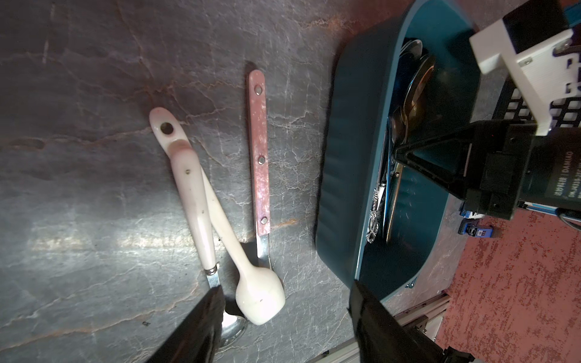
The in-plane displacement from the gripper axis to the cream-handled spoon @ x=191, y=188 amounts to 2.3 in left and 1.1 in up.
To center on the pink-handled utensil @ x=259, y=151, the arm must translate left.
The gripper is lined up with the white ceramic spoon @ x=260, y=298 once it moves 0.9 in left and 2.5 in down.
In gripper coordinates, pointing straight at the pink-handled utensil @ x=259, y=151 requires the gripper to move up.
